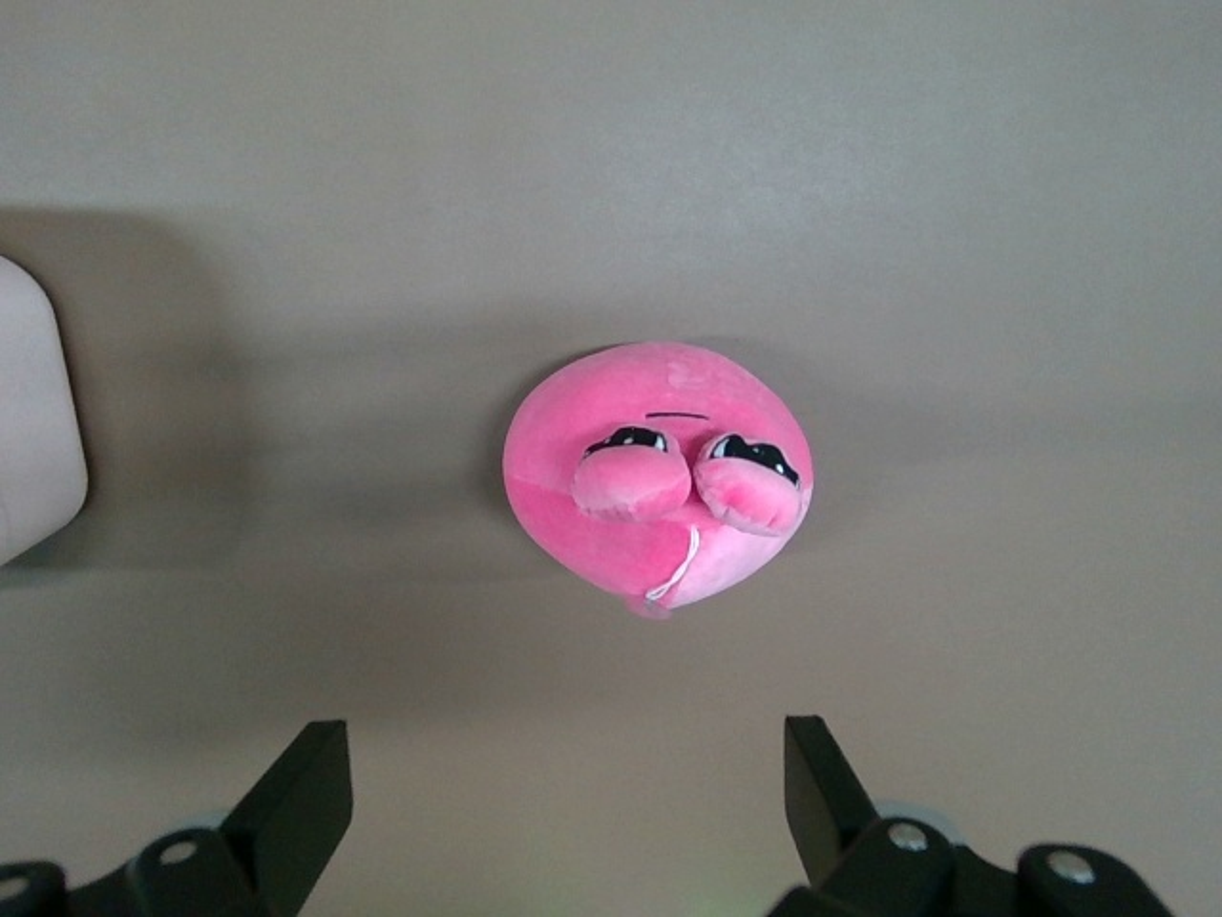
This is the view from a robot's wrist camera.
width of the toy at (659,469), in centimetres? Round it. 16 cm.
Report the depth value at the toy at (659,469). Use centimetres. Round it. 33 cm.
